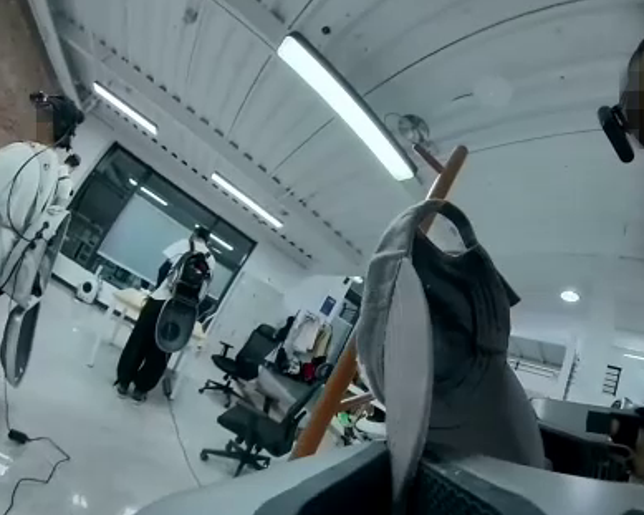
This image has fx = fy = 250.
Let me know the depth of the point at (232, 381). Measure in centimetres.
373.2 centimetres
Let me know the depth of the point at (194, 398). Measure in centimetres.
263.6 centimetres
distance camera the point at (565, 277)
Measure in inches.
71.2 inches
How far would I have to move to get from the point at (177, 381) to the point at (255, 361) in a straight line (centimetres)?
111.1 centimetres
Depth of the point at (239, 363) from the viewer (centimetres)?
330.3 centimetres
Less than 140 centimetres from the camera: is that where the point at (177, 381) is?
no
